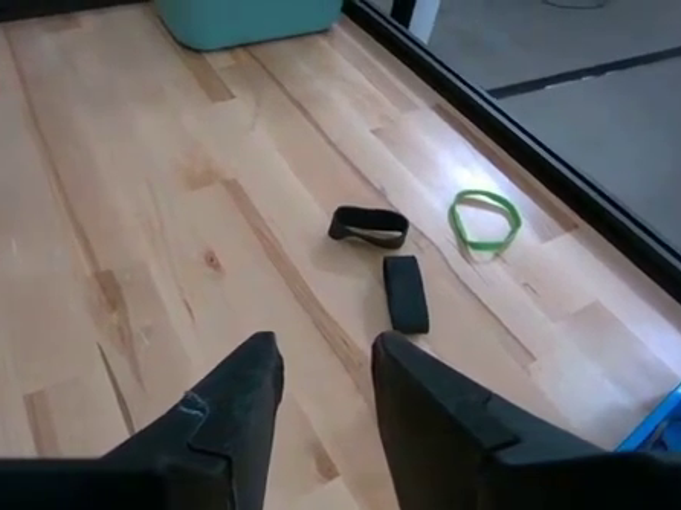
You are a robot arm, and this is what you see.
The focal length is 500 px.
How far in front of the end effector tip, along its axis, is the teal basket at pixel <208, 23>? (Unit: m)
0.416 m.
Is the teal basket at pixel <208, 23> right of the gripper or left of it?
Left.
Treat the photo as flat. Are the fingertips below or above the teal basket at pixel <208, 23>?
Below.
